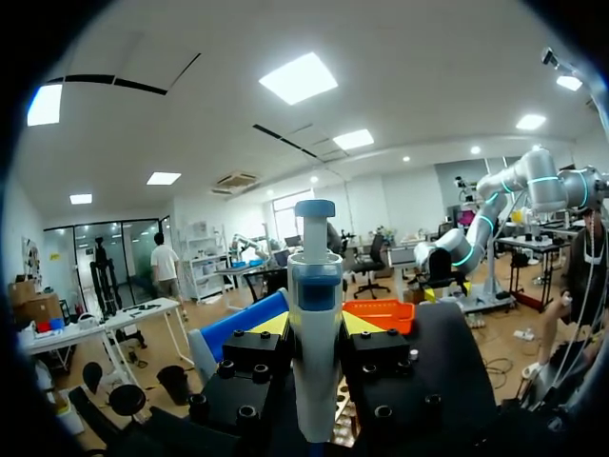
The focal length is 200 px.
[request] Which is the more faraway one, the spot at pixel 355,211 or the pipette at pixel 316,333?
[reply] spot at pixel 355,211
